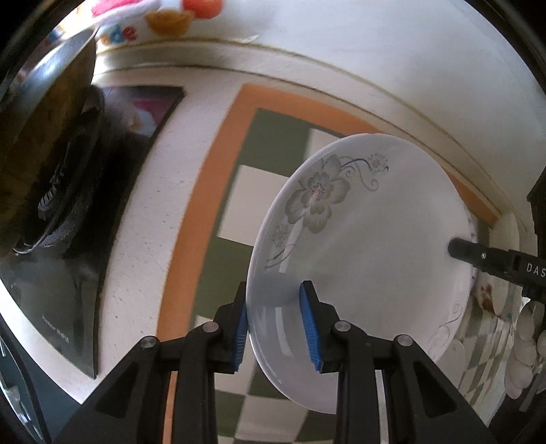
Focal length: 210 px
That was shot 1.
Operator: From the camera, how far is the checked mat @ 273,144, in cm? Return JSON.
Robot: {"answer_cm": 22.3}
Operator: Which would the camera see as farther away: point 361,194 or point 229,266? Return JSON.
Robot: {"answer": "point 229,266"}
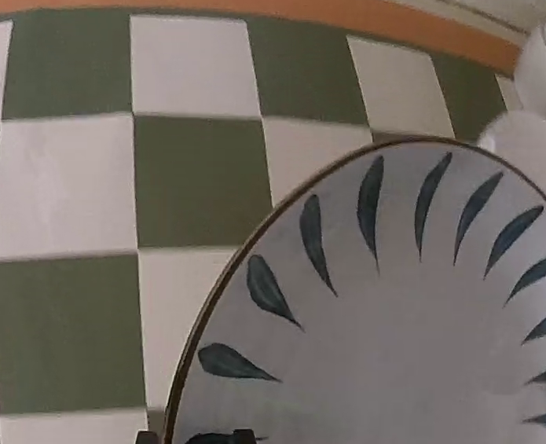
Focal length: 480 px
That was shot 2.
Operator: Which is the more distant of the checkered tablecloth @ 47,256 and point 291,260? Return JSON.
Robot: {"answer": "checkered tablecloth @ 47,256"}
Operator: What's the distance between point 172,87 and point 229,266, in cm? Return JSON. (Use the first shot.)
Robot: {"answer_cm": 25.6}
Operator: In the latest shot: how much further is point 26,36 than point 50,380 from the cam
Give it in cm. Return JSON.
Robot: {"answer_cm": 5.0}
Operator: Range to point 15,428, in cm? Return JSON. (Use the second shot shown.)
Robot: {"answer_cm": 19.3}
